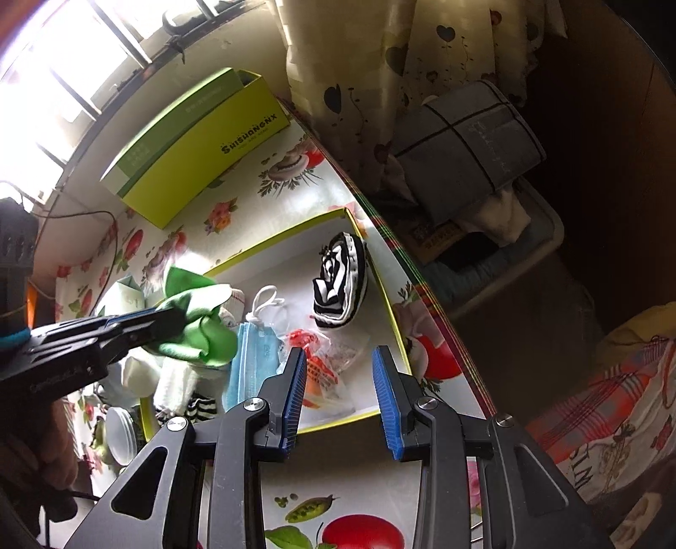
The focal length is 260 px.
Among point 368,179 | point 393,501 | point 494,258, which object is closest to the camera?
point 393,501

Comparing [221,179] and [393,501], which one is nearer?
[393,501]

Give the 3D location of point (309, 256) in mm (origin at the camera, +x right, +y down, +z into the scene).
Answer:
(-26, -28, 232)

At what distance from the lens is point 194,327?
14.0cm

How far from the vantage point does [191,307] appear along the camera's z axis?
0.471ft

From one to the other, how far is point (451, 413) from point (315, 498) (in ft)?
0.558

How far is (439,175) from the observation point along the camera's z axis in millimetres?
427

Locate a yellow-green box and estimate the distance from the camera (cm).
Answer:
[203,148], 29.7 cm

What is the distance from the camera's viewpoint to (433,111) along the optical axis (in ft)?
1.373

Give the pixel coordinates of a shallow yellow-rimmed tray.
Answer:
(390, 320)

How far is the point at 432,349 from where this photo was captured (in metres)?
0.174

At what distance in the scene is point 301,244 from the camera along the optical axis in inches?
8.91

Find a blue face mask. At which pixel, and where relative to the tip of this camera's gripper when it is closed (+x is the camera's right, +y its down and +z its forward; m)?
(251, 354), offset (-0.067, 0.015, 0.057)

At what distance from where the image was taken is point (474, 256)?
1.586 ft

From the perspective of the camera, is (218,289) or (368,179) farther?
(368,179)

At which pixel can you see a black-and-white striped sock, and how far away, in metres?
[340,283], 0.174 metres

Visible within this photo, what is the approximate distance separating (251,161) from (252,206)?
9.6 cm

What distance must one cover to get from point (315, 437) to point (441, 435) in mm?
149

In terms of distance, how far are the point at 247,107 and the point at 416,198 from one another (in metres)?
0.334

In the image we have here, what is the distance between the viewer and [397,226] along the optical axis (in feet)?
1.746

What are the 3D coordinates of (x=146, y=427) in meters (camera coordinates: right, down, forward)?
(-0.212, 0.155, 0.198)
